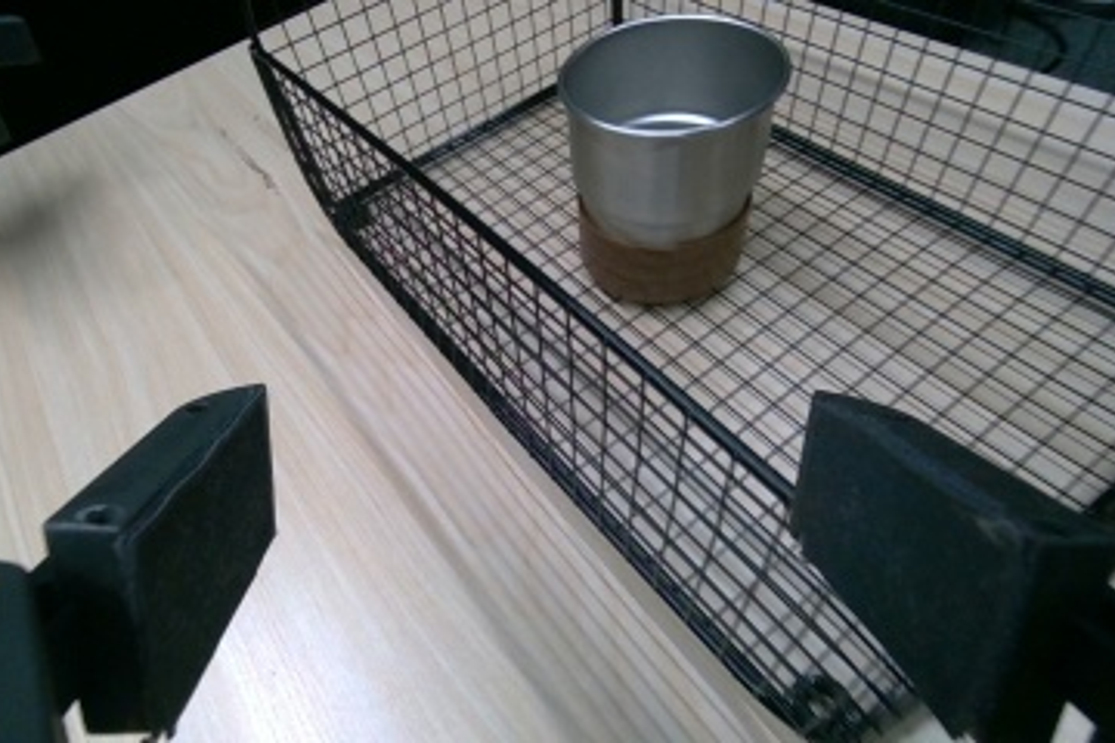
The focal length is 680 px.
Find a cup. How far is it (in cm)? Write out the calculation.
Pixel: (670, 147)
Endpoints: (571, 133), (769, 133)
Size in pixels = 769 - 571 = 198 px
Actual size ≈ 6.6 cm
Depth = focal length × actual size / size in pixels = 680 × 6.6 / 198 = 22.7 cm
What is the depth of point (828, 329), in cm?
26.7
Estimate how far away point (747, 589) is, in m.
0.21
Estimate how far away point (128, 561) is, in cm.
6.1
